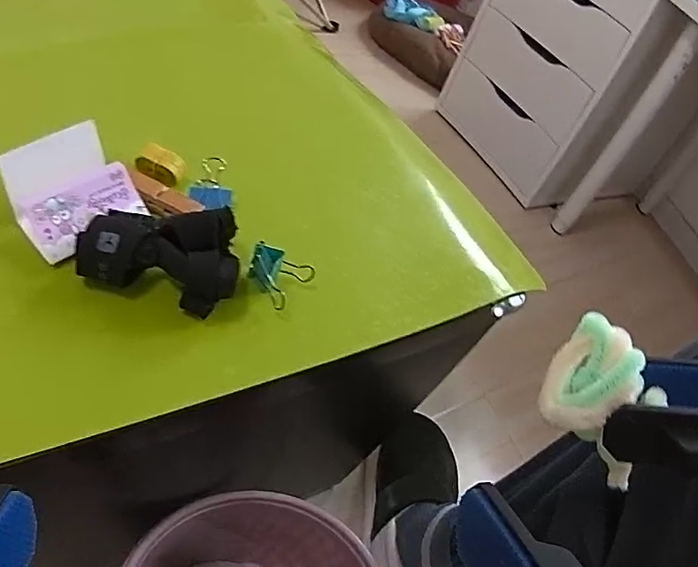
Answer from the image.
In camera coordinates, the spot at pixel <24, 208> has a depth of 9.7 in.
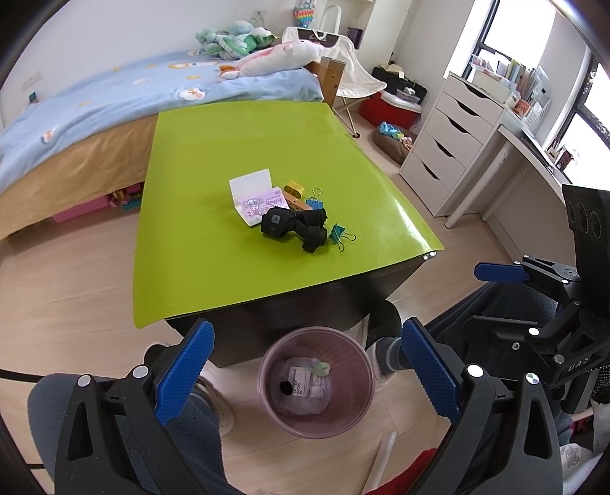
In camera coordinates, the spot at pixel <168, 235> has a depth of 10.4 in.
